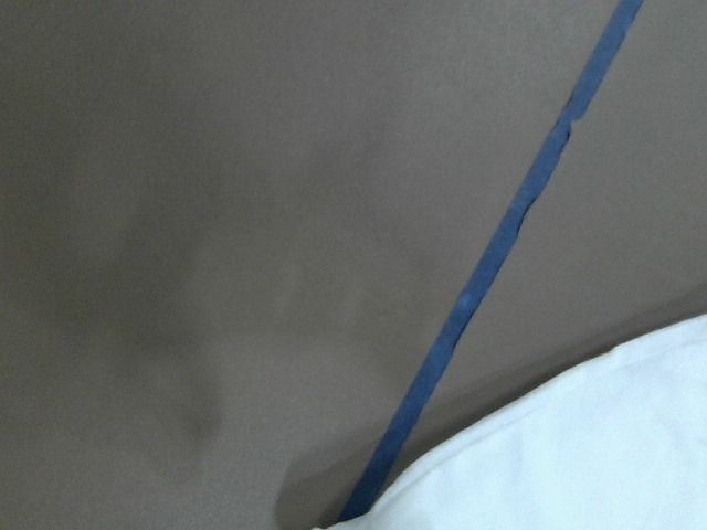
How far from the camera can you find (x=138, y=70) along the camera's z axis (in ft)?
0.500

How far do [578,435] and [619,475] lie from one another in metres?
0.032

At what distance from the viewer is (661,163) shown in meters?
0.215

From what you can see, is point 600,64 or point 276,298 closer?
point 276,298

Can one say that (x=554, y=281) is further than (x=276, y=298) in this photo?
Yes

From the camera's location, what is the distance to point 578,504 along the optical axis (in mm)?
213

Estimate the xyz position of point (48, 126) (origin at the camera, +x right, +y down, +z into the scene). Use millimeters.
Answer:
(-88, -41, 147)

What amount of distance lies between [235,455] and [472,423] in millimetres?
91

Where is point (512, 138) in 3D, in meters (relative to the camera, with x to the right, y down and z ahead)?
(0.059, -0.048, 0.192)

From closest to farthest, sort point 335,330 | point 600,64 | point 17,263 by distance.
1. point 17,263
2. point 335,330
3. point 600,64

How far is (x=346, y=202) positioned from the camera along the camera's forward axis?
0.572 ft

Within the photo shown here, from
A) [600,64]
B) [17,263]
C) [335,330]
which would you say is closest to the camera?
[17,263]

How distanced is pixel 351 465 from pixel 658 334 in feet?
0.465

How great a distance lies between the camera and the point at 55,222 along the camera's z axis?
0.492ft

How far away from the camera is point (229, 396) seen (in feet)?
0.563

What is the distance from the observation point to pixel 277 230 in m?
0.168

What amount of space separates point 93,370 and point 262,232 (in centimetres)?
6.7

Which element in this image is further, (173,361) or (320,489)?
(320,489)

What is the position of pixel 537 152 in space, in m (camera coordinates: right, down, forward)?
(0.070, -0.044, 0.196)

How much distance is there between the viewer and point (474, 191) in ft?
0.620

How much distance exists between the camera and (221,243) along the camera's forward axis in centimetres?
16.3

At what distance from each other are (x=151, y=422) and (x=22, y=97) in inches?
4.09

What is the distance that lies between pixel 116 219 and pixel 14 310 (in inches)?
1.52
